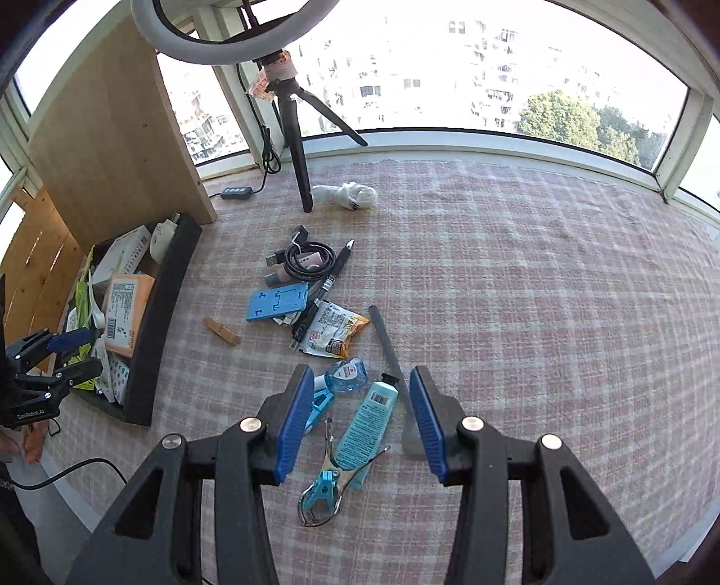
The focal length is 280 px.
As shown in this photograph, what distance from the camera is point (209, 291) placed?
34.0cm

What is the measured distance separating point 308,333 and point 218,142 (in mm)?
450

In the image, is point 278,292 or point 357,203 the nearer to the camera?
point 278,292

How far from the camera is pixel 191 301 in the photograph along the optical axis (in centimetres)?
33.8

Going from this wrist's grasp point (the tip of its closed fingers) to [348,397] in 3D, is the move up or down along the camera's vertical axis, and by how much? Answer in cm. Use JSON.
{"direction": "down", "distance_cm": 5.8}

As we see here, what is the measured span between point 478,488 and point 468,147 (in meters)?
0.48

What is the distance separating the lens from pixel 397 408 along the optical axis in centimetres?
24.5

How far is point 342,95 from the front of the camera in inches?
14.58

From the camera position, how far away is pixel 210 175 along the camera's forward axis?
467 mm

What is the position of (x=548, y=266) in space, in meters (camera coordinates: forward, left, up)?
(0.289, -0.237, 0.041)

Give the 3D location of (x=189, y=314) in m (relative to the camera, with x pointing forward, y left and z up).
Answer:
(0.328, 0.234, -0.021)

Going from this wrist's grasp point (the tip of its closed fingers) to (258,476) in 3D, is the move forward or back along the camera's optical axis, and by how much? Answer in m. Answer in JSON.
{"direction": "back", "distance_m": 0.066}

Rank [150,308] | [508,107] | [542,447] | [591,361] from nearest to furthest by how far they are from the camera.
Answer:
[542,447] → [591,361] → [150,308] → [508,107]

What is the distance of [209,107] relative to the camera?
36.8 centimetres

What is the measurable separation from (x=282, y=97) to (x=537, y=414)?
46.0 cm

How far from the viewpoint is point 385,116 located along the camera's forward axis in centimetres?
40.2

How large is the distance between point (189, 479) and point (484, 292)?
30.3 centimetres

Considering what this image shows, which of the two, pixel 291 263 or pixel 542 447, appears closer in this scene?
pixel 542 447

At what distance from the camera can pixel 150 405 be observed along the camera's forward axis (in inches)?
10.42

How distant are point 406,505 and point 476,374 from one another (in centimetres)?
14.5

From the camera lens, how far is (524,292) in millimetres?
279

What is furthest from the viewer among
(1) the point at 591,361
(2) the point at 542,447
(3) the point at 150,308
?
(3) the point at 150,308

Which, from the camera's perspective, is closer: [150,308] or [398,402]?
[398,402]

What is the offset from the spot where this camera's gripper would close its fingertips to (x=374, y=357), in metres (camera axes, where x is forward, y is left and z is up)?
(0.142, -0.013, -0.022)

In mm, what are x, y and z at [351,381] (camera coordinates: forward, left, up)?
(249, 8, -77)

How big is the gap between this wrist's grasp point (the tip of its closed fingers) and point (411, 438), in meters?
0.14
